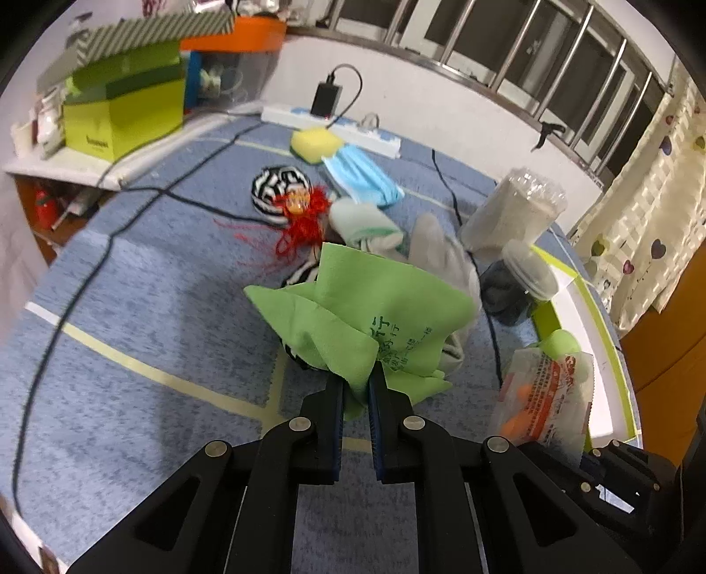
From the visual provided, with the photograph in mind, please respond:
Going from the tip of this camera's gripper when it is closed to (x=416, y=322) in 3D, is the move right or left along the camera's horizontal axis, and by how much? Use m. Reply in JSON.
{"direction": "right", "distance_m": 0.028}

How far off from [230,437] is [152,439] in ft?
0.148

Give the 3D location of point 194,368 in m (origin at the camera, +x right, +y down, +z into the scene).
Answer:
(-0.087, 0.038, 0.129)

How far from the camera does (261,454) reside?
6.3 centimetres

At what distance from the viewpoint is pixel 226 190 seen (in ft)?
0.772

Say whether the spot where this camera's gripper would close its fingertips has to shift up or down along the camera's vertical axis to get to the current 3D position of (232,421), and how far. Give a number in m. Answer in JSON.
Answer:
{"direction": "down", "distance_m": 0.027}

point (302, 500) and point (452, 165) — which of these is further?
point (452, 165)

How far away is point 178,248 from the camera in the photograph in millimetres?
172

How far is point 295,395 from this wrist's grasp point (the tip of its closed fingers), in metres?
0.038

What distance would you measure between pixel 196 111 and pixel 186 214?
421mm

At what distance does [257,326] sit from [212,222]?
0.110 meters

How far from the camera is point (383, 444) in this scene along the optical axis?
7.0 centimetres

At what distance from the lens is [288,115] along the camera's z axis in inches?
15.22

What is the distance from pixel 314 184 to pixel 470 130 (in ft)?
1.683

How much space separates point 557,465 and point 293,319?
0.503 feet

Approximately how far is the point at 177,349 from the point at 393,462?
5.16 inches

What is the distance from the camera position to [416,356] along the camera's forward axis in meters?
0.122

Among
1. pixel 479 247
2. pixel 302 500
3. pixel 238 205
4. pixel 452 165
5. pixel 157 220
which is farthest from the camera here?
pixel 452 165

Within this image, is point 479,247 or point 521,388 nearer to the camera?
point 521,388

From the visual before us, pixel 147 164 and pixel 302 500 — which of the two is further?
pixel 147 164

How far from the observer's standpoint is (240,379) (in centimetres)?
13.4

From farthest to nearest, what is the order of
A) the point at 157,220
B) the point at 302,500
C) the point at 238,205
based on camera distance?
the point at 238,205 > the point at 157,220 > the point at 302,500

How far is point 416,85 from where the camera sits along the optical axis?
484 millimetres

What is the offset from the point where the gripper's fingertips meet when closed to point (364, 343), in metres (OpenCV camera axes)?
(0.005, -0.017, -0.022)

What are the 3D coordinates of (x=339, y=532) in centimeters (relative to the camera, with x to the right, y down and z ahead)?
(-0.6, 11.6, 9.9)

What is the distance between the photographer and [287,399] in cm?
13.8

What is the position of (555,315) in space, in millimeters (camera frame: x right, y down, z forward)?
(212, 16, 225)
